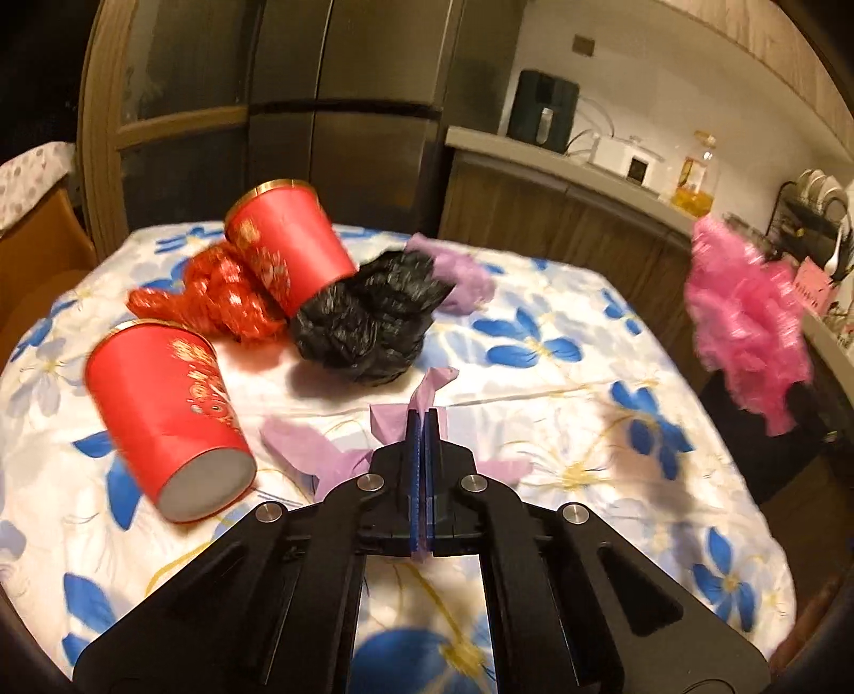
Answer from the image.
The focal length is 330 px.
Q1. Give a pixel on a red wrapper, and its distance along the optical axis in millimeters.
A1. (x=219, y=298), 172 mm

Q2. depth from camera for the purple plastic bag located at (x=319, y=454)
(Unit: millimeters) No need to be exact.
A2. 143 mm

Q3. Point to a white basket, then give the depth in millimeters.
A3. not in frame

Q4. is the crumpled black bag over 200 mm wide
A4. no

